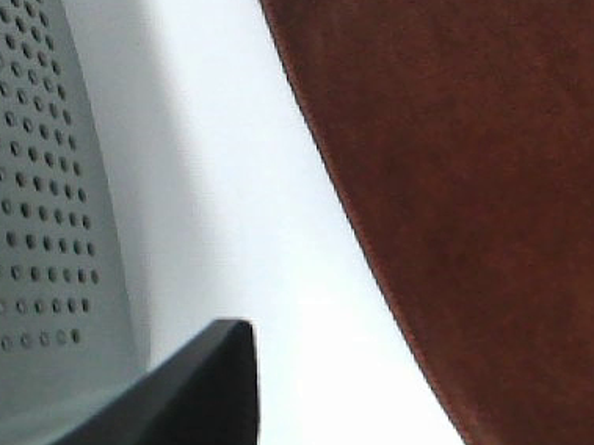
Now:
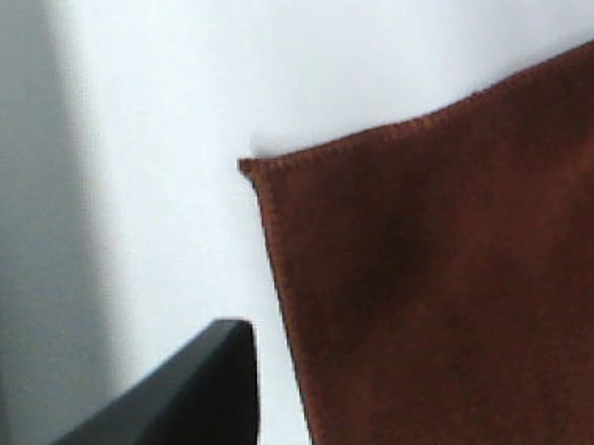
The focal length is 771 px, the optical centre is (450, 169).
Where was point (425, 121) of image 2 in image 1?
out of view
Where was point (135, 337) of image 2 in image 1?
[165, 30]
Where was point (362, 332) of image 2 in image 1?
[315, 12]
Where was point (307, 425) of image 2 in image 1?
[284, 72]
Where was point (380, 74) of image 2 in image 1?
out of view
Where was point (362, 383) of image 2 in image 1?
[318, 43]
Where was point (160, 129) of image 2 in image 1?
out of view
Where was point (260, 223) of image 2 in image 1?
out of view
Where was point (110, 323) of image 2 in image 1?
[148, 23]
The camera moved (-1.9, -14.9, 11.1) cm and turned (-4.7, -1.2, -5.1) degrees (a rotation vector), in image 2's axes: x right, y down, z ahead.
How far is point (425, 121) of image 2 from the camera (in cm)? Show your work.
In image 1: out of view, so can't triangulate
Depth by eye ≈ 22.9 cm
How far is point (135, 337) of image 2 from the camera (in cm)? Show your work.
In image 1: (165, 30)
Lens distortion: small
With the camera's turn undone = (165, 30) rotated by (4.7, 1.2, 5.1) degrees = (194, -60)
Shift in y = -60 - 337 = -397 px
Pixels from centre = -60 - 169 = -229 px
Depth = (focal length · move down - pixels from centre · move ahead) / shift = (771 · (-14.9) - (-229) · 11.1) / (-397) = (-11487.9 - (-2541.9)) / (-397) = -8946 / (-397) = 22.5 cm
